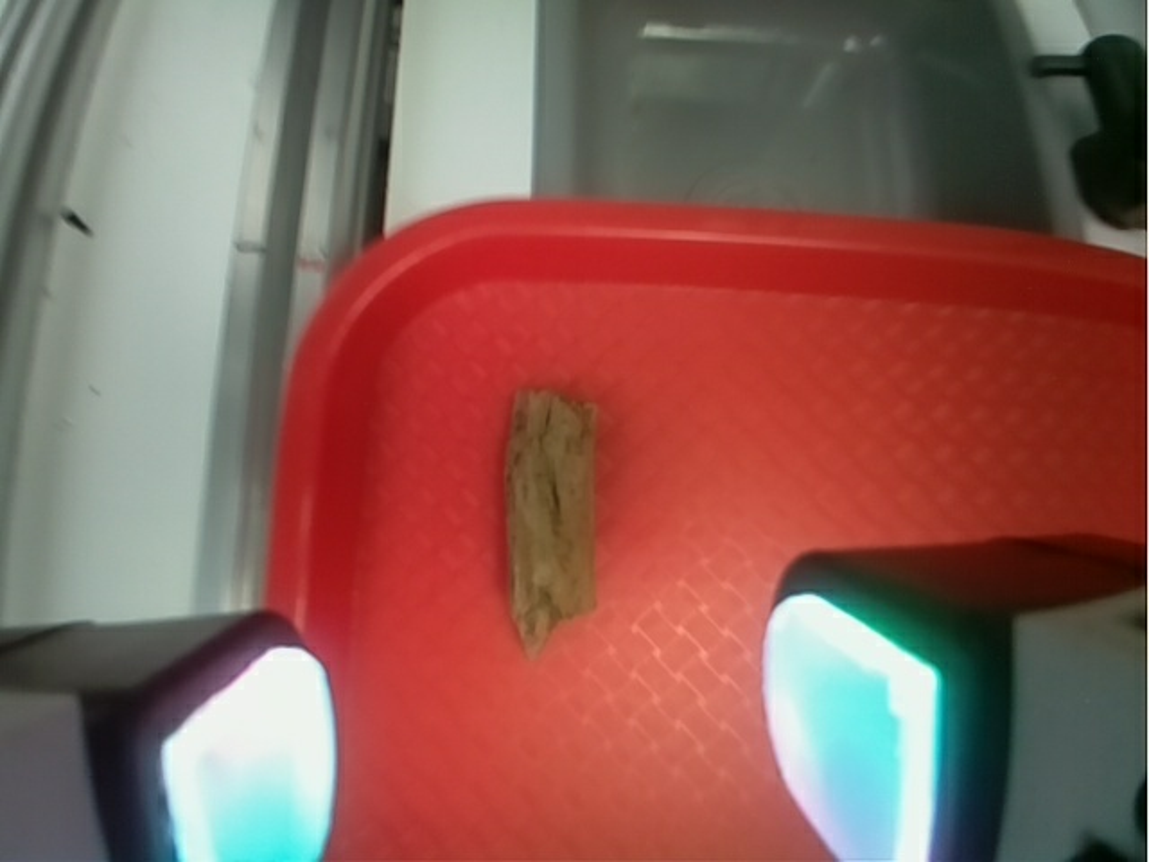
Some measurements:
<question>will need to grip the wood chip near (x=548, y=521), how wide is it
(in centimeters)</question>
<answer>2.1 cm.</answer>
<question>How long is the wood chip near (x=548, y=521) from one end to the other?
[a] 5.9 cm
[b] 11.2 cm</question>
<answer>a</answer>
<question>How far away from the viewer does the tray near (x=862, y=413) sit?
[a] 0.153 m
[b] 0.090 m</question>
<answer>a</answer>
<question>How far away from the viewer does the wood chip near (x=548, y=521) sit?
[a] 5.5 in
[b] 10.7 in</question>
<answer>a</answer>
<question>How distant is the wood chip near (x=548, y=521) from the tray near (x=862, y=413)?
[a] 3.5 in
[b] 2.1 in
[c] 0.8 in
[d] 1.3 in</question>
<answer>a</answer>
